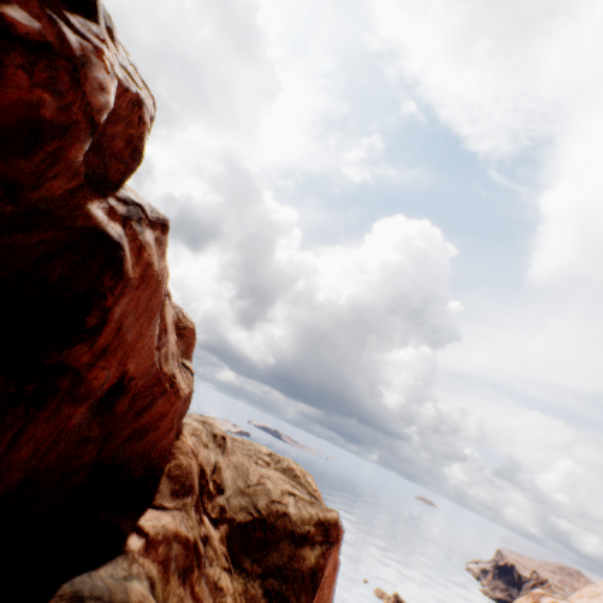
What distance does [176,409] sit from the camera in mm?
11556

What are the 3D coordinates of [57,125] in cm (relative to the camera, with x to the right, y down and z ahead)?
(-336, -239, 602)

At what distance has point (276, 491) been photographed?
50.7ft

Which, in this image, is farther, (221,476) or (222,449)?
(222,449)

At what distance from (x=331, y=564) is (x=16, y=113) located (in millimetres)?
15228

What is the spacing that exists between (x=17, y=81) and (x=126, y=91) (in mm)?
3384

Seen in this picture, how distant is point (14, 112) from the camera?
17.1ft

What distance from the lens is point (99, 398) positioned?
8.49 meters

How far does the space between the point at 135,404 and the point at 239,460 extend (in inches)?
309

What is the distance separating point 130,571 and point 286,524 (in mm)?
7353

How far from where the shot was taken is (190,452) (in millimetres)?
12516

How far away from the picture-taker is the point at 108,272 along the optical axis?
6965mm

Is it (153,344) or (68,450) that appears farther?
(153,344)

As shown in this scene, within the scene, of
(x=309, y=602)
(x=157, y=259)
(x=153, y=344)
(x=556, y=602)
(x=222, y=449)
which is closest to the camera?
(x=157, y=259)

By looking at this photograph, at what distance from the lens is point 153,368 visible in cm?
1021

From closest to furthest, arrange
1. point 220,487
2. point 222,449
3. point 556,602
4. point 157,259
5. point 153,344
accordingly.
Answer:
point 157,259 < point 153,344 < point 220,487 < point 222,449 < point 556,602

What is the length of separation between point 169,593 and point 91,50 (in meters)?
9.74

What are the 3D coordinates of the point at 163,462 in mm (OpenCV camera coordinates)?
(-3624, 4191, 11220)

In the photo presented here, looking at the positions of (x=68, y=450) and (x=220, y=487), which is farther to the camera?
(x=220, y=487)

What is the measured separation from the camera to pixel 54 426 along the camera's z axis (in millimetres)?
7086

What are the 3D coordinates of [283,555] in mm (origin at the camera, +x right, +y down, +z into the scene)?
(-591, 7641, 13163)

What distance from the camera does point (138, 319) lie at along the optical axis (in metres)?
8.52

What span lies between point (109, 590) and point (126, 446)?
387cm
